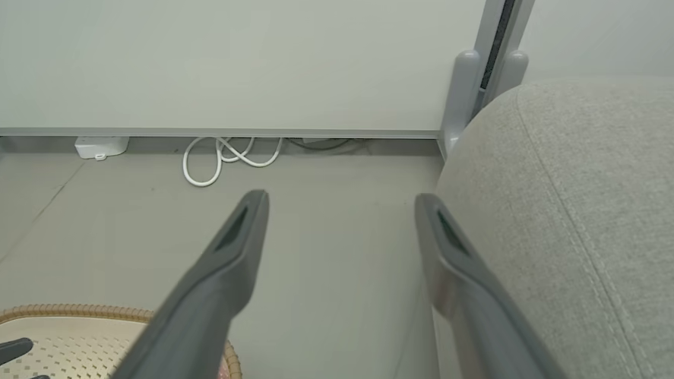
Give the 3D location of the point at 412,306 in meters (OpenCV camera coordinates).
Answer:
(0.110, 0.172, 0.546)

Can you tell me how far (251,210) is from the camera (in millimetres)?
96

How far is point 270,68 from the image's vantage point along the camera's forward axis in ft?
2.065

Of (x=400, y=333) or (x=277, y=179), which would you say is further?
(x=277, y=179)

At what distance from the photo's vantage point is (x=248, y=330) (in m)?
0.519

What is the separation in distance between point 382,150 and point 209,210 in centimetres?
36.8

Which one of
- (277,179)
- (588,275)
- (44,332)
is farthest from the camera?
(277,179)

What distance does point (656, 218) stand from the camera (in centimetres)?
19.7

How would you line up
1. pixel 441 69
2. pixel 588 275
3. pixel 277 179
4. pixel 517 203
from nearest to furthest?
pixel 588 275
pixel 517 203
pixel 441 69
pixel 277 179

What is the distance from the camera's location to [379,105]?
2.223 feet

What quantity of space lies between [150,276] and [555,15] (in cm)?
74.8

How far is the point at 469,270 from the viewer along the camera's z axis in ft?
0.246

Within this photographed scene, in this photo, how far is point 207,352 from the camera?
70mm

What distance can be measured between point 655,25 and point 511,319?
2.399 ft

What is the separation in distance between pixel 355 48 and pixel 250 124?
0.815ft

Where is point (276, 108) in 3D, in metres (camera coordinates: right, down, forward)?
(-0.113, -0.149, 0.685)

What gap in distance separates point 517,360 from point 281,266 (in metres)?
0.553

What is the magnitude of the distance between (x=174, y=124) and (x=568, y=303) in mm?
703

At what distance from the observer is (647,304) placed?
17.1 cm

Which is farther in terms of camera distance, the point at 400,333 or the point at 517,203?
the point at 400,333

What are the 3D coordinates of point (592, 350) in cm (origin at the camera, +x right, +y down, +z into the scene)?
(12.4, 7.8, 17.5)

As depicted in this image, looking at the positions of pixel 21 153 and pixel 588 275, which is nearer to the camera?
pixel 588 275

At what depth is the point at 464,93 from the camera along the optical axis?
65.0 cm
